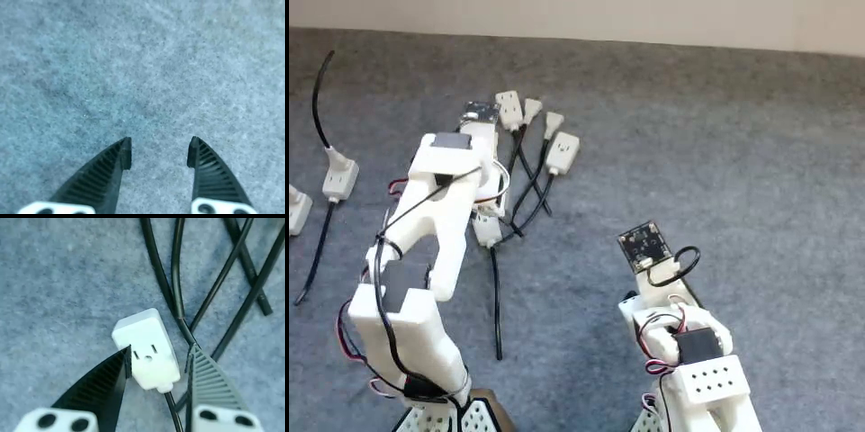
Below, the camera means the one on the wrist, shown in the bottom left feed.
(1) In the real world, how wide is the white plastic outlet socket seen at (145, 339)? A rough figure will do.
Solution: 3cm.
